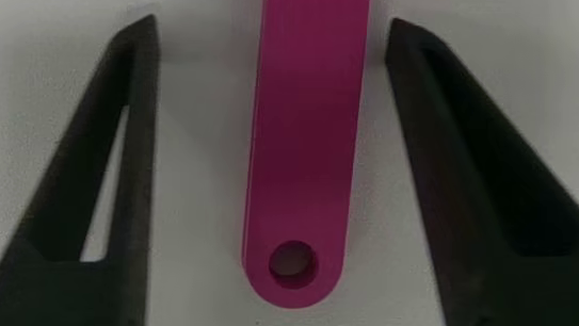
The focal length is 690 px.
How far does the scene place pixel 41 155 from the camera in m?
0.130

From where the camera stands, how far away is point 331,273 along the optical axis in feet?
0.428

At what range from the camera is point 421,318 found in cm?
14.3

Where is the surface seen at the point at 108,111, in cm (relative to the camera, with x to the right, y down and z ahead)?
(-2.8, -0.8, 10.2)

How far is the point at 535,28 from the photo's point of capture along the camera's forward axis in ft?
0.442

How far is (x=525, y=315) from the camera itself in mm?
75

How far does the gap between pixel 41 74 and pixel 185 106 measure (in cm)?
2.8

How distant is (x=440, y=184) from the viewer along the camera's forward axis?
0.097 m

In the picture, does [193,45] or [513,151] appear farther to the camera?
[193,45]

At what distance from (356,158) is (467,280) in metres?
0.052

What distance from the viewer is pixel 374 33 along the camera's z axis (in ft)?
0.429

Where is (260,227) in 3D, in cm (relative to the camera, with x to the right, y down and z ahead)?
(-0.6, 1.1, 12.7)

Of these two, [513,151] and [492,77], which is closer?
[513,151]

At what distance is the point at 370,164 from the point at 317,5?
0.112 ft

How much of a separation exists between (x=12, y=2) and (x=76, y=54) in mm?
16

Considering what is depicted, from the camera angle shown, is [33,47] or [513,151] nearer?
[513,151]

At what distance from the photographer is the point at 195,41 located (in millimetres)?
129

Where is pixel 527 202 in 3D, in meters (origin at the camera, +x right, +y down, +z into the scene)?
(0.030, 0.005, 0.091)

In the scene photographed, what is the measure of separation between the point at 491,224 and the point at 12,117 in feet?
0.295

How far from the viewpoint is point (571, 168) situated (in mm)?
141
